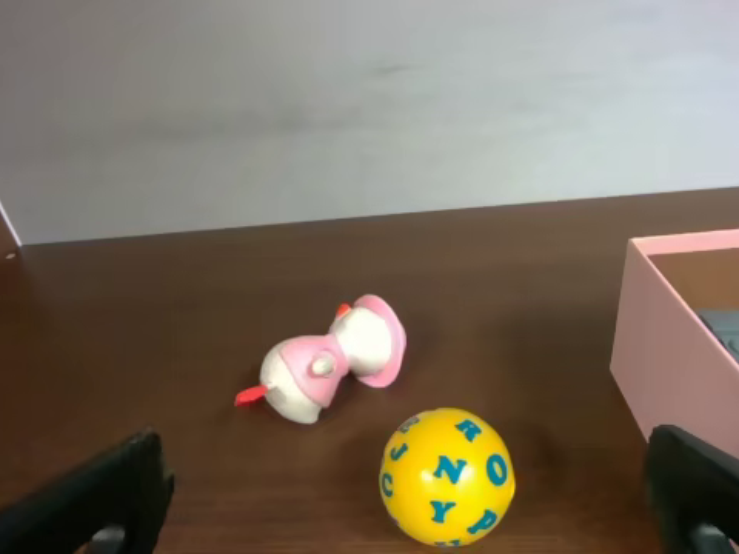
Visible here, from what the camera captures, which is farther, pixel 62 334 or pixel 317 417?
pixel 62 334

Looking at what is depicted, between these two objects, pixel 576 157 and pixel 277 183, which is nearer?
pixel 576 157

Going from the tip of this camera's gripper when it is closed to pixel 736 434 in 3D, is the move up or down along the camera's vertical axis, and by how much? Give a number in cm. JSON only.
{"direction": "down", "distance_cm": 3.3}

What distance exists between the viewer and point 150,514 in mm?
93

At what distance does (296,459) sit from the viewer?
1.020 feet

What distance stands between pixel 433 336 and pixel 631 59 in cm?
38.4

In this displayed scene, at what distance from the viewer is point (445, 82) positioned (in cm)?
54.8

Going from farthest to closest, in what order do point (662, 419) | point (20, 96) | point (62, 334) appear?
1. point (20, 96)
2. point (62, 334)
3. point (662, 419)

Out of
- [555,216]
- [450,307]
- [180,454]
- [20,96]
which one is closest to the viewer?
[180,454]

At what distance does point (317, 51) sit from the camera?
54.9 centimetres

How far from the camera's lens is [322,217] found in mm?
642

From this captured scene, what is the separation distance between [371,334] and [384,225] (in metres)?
0.274

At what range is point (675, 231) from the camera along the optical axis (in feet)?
1.598

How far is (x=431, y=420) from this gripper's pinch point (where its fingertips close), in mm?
159

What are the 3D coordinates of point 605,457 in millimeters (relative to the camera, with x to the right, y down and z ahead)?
(135, 104, 274)

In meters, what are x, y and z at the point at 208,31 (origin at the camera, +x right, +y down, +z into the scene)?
(-0.172, -0.265, 0.553)

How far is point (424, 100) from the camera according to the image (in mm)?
560

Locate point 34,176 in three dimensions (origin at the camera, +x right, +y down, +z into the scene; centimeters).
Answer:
(-41.7, -12.6, 65.8)

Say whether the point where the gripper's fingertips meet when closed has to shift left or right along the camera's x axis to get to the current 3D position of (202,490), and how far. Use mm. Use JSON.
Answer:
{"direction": "left", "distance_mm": 105}

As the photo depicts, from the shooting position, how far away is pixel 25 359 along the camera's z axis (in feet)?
1.498

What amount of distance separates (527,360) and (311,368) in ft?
0.509

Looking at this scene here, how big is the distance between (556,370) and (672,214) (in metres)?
0.297

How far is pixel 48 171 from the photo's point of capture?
653 mm

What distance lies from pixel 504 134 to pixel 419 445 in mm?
433

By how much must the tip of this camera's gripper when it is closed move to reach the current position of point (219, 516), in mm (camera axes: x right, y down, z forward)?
(-90, 99, 189)

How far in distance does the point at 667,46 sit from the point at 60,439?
2.146 ft

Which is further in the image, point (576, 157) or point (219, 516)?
point (576, 157)
